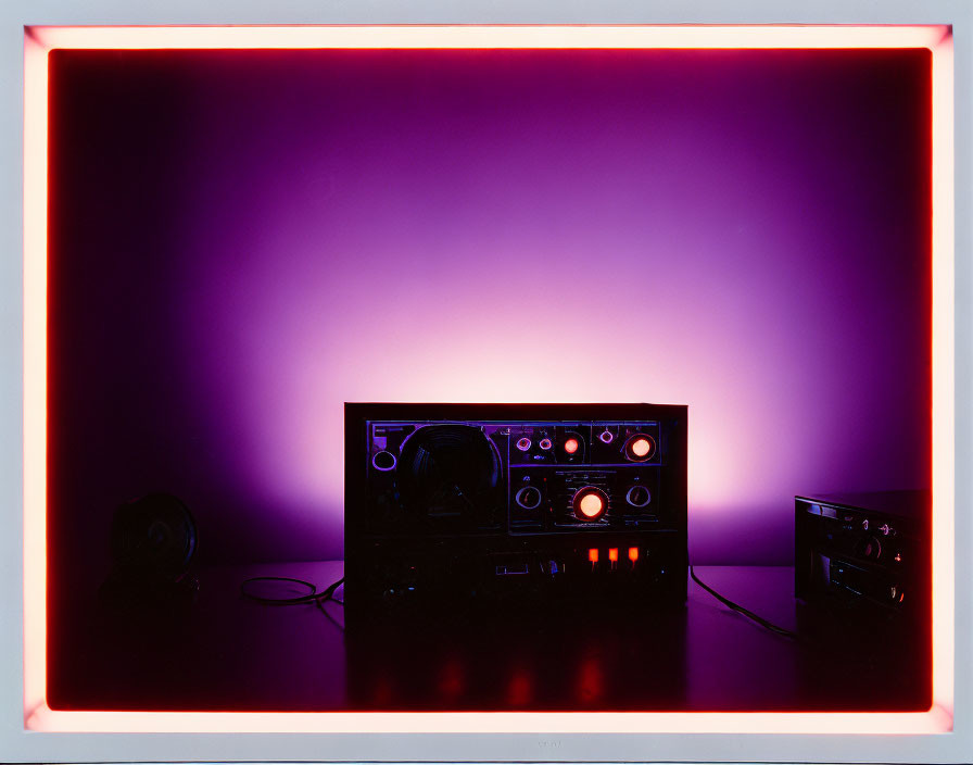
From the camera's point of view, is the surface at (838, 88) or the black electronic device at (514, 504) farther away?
The surface at (838, 88).
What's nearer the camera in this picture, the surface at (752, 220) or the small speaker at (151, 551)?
The small speaker at (151, 551).
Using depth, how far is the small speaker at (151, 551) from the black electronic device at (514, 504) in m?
0.467 m.
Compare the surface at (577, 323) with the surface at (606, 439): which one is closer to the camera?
The surface at (606, 439).
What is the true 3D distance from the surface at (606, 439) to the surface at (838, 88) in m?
0.676 m.
